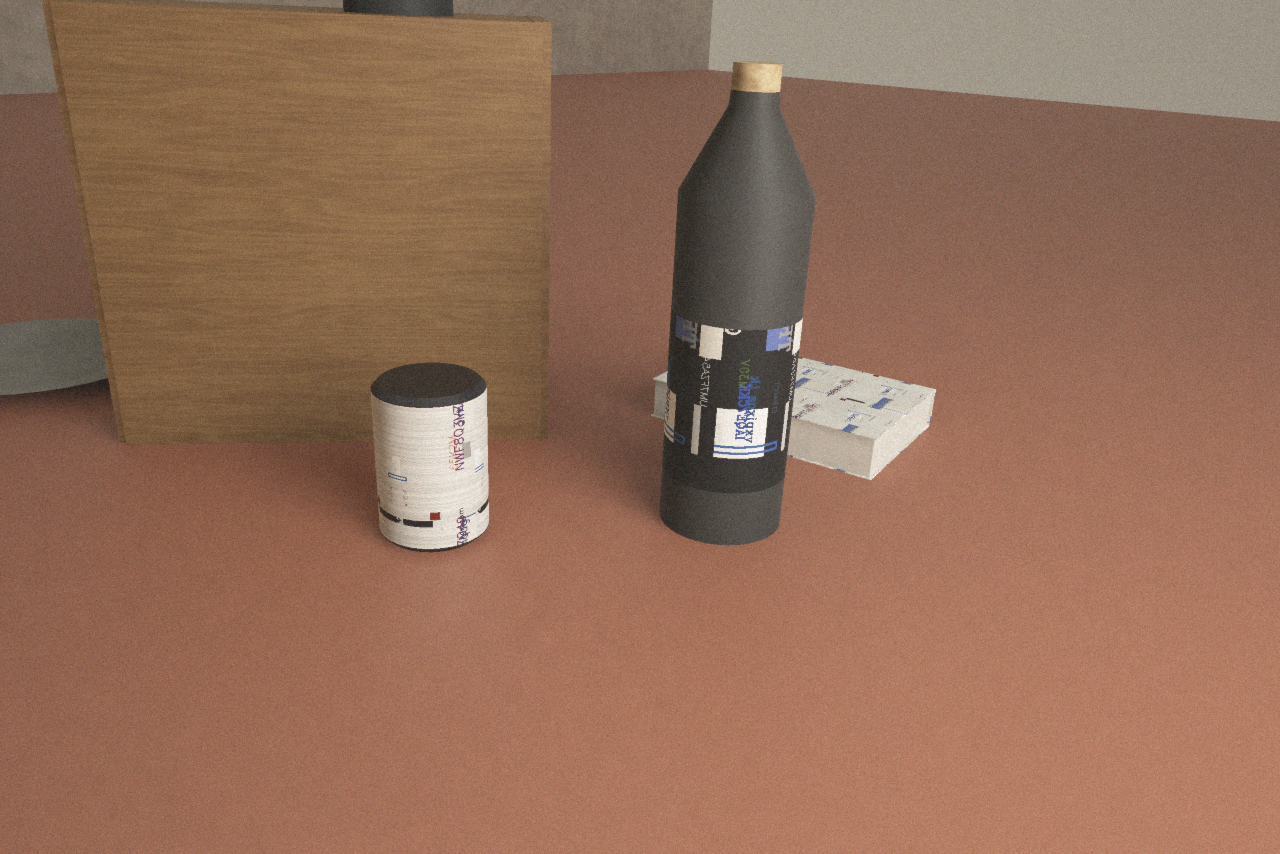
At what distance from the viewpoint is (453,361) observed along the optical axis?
80.0 cm

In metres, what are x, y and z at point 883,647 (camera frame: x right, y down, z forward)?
(0.143, 0.129, 0.584)

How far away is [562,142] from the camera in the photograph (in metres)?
2.577

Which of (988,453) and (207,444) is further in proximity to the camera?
(988,453)

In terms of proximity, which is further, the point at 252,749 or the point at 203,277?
the point at 203,277

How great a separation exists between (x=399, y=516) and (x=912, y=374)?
59.2 centimetres

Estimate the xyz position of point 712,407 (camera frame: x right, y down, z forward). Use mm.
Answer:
(47, -13, 650)

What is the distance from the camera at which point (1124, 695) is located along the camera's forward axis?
552mm

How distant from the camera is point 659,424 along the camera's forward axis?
87.9cm

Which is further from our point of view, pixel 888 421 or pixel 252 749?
pixel 888 421

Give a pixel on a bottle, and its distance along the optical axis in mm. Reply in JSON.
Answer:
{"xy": [736, 320], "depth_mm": 624}

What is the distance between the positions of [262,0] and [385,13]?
331.8cm

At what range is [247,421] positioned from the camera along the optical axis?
798 millimetres

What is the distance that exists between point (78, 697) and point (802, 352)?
76.7 cm

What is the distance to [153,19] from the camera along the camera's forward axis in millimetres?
677

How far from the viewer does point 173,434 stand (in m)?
0.794

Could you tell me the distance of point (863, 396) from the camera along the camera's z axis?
0.864m

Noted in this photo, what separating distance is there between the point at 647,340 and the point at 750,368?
467 mm
